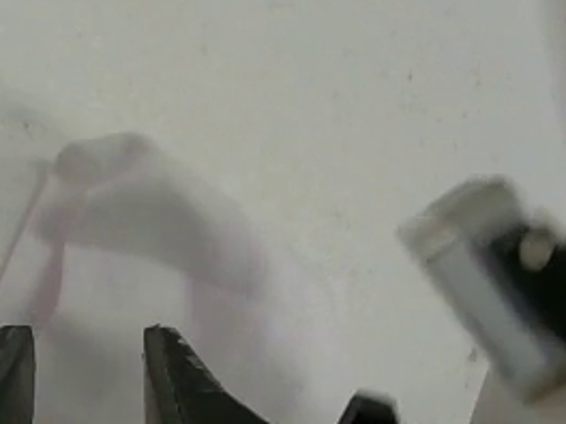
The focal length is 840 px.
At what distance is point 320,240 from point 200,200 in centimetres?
8.0

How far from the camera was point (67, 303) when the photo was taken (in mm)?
286

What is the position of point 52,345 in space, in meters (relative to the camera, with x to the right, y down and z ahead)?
(-0.078, 0.046, 0.276)

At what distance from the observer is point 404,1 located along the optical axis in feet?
1.72

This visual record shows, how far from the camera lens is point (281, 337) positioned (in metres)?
0.36

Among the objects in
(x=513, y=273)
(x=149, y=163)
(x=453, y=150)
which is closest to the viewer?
(x=513, y=273)

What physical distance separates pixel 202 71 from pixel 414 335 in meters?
0.17

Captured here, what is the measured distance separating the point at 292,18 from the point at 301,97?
0.146 ft

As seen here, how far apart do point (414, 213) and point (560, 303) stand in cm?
29.2

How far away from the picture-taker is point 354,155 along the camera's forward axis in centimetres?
44.1

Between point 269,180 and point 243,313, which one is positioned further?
point 269,180

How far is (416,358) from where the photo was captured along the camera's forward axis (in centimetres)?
43.1

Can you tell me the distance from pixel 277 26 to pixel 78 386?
220mm

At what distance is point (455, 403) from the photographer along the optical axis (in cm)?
44.3

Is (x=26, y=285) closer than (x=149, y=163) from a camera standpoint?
Yes

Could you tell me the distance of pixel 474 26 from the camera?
580 millimetres

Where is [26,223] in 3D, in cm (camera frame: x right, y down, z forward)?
(-8.9, 0.4, 28.3)

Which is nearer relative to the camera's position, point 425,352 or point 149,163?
point 149,163

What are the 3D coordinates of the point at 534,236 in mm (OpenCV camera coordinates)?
(48, 5, 175)

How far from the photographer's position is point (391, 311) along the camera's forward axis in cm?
42.7

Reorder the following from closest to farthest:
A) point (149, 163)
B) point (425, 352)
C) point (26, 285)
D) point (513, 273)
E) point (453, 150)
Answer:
point (513, 273), point (26, 285), point (149, 163), point (425, 352), point (453, 150)

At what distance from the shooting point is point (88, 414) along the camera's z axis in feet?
0.92
